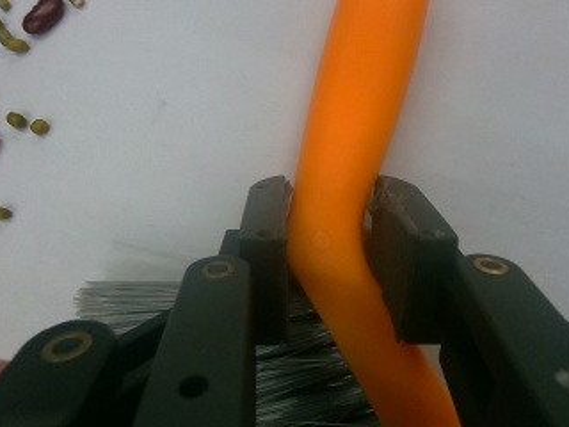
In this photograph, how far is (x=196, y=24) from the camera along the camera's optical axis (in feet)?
0.41

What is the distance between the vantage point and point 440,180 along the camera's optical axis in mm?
107

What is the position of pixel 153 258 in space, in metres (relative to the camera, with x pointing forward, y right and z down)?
(0.114, -0.038, 0.013)

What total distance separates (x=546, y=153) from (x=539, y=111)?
0.01m

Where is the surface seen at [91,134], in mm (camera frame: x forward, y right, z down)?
(124, -61, -25)

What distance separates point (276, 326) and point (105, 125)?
8.8cm

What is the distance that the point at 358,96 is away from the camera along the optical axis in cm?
9.7

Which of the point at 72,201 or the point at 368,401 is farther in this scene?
the point at 72,201

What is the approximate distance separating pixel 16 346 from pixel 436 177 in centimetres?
13.1

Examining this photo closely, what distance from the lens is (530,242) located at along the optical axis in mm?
101

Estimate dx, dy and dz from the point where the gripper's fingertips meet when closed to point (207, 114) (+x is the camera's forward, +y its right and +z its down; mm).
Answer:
(8, -37, -39)

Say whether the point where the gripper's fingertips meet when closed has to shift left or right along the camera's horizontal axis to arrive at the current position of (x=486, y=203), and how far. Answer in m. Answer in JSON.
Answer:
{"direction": "right", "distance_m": 0.042}

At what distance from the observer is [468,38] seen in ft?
0.37

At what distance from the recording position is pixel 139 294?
0.11 meters

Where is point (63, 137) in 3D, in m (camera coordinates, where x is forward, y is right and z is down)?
(0.125, -0.070, -0.024)

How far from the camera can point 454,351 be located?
6.9cm

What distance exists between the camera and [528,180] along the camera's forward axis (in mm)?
104

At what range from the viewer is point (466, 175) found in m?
0.11

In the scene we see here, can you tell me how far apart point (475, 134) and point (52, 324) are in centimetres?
13.5

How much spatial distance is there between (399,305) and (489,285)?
1.8 centimetres

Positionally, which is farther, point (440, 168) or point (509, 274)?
point (440, 168)

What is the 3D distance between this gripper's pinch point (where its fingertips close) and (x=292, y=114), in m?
0.04

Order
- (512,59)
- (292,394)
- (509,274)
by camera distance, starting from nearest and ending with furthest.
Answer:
(509,274) < (292,394) < (512,59)

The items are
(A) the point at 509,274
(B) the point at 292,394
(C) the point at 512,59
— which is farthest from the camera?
(C) the point at 512,59

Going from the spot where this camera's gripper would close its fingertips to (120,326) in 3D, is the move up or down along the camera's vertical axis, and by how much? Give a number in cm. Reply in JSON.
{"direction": "down", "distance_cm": 2.1}

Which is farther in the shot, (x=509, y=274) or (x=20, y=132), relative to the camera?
(x=20, y=132)

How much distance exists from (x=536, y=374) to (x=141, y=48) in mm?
134
